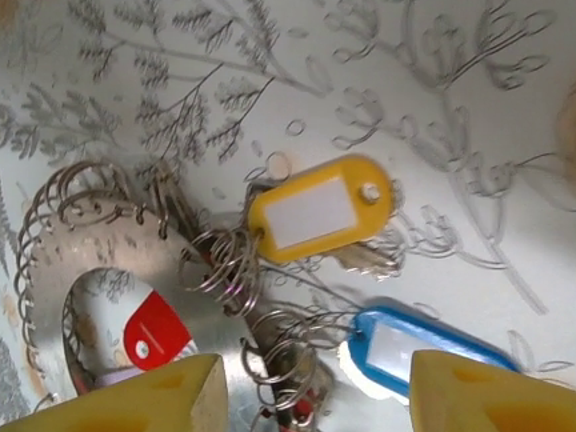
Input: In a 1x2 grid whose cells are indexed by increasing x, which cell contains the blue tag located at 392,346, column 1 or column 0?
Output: column 1
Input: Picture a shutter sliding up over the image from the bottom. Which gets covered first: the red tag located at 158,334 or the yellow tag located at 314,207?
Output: the red tag
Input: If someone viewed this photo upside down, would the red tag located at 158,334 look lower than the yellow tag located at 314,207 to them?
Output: no
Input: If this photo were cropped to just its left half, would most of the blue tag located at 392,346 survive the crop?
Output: no
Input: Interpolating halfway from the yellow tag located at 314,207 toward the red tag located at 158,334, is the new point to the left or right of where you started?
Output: left
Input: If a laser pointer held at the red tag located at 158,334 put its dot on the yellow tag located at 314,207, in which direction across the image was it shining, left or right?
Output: right
